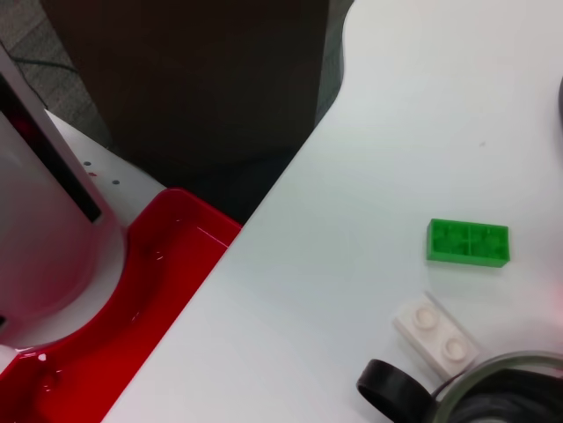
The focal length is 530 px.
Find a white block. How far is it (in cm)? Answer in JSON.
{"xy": [427, 326], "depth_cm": 21.3}
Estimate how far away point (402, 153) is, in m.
0.254
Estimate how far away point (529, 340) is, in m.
0.218
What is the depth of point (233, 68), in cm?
80.7
